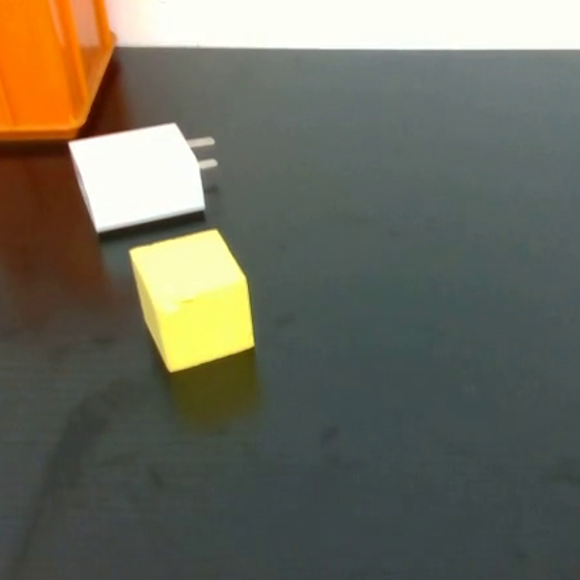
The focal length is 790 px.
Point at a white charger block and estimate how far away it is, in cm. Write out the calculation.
Location: (138, 175)
Endpoints: (82, 188), (199, 163)
Size in pixels = √((199 − 82)² + (188 − 163)²) = 120 px
Physical size ≈ 5.5 cm
Depth = focal length × physical size / size in pixels = 790 × 5.5 / 120 = 36.2 cm
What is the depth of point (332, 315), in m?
0.35
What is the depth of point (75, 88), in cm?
44.5
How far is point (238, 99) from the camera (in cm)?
50.0
